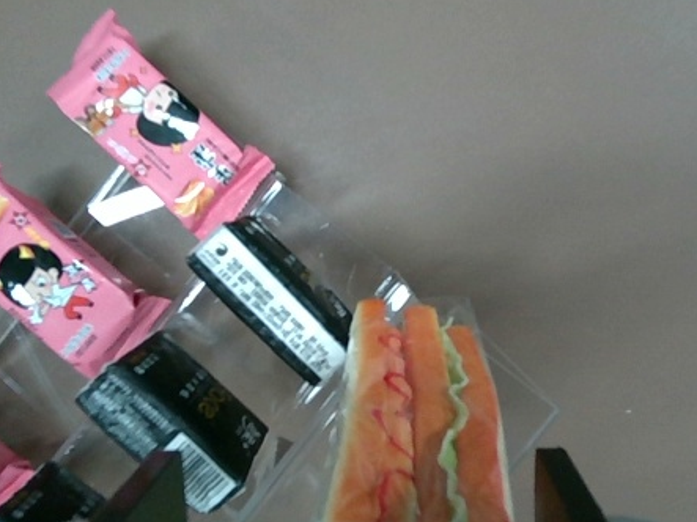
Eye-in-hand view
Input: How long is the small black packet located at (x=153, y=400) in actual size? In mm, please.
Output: 70
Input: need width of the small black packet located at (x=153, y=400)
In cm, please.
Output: 4.4
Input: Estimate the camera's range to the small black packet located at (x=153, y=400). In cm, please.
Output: 24.1
